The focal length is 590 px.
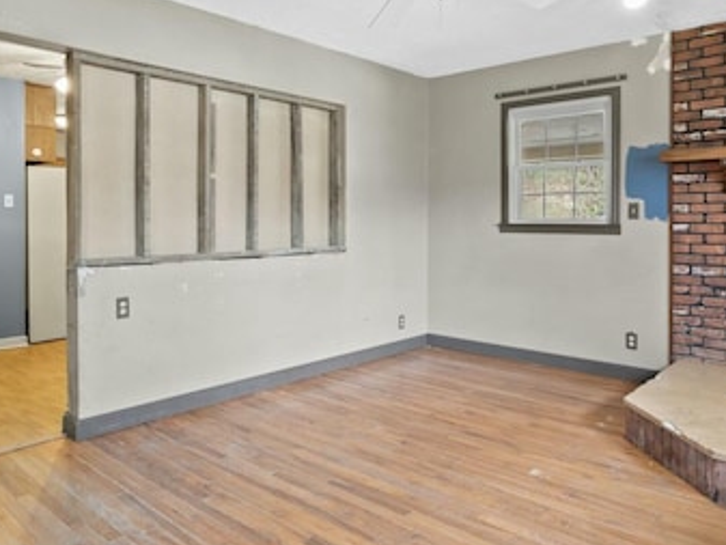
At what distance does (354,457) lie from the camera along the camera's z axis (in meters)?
3.33

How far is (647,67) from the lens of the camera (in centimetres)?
458

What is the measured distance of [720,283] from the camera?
4.43m

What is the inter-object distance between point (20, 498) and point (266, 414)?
1540 mm

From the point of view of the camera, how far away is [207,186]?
4044 mm

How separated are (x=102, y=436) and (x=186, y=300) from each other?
958mm

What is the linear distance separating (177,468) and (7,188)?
3983 millimetres

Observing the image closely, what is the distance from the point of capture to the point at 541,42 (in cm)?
468

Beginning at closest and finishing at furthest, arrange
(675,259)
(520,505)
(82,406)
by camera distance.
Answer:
(520,505), (82,406), (675,259)

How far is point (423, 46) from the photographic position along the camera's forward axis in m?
4.78

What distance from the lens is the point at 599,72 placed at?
15.8 ft

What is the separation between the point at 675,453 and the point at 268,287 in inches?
112

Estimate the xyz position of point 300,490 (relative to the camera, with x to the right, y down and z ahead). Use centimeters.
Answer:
(-31, 103, 294)

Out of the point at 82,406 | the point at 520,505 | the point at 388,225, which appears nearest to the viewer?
the point at 520,505

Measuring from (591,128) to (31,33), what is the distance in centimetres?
425

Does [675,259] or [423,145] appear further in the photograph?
[423,145]

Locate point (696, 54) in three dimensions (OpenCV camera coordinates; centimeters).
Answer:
(253, -167, 437)

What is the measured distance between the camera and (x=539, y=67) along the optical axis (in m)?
5.13

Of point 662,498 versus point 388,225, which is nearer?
point 662,498

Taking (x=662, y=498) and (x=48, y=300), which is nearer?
(x=662, y=498)

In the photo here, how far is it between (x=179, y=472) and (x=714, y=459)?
257 centimetres

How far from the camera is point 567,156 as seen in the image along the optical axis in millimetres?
5146

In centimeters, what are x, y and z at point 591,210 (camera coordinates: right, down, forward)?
(194, -56, 503)
